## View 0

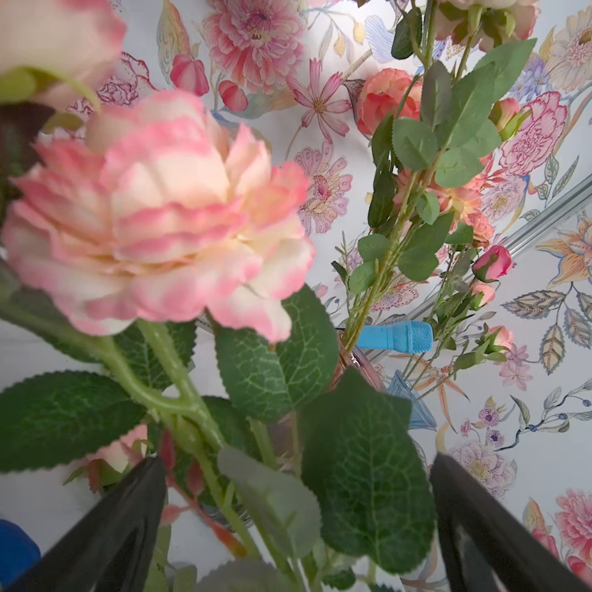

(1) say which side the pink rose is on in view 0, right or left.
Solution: Left.
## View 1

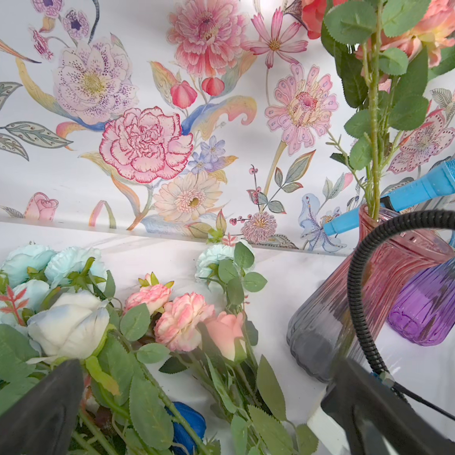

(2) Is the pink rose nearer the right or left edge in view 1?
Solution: Left.
